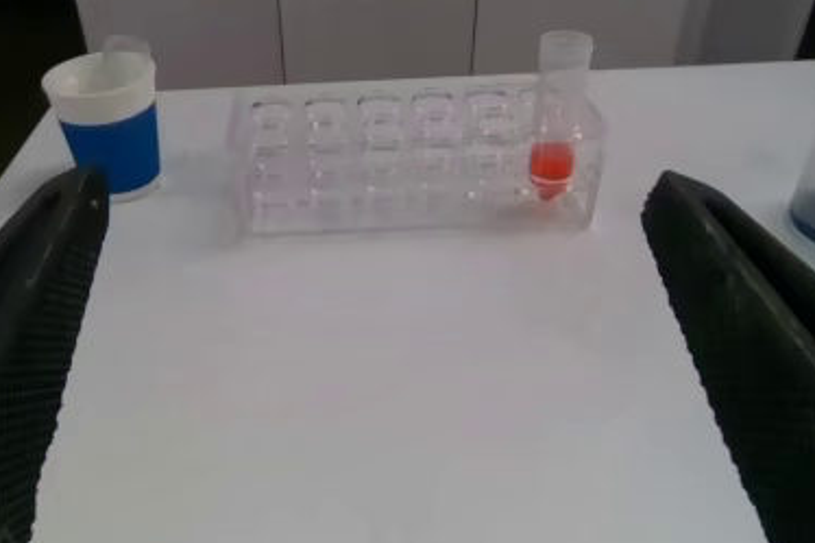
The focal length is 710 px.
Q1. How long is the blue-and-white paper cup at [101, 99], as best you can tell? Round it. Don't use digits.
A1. Eleven centimetres

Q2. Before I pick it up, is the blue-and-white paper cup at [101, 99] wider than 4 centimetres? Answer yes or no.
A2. Yes

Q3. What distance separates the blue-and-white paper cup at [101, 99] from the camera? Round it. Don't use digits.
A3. Forty-seven centimetres

